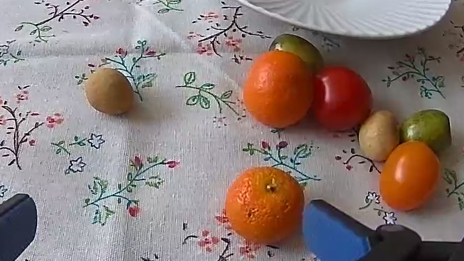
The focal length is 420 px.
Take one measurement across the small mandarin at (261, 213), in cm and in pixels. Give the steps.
Actual size ≈ 3.6 cm
Opposite edges: (257, 243), (270, 166)
Apparent size = √((270 - 257)² + (243 - 166)²) = 78 px
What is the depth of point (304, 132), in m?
0.231
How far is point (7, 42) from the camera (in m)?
0.279
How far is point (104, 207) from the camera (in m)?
0.205
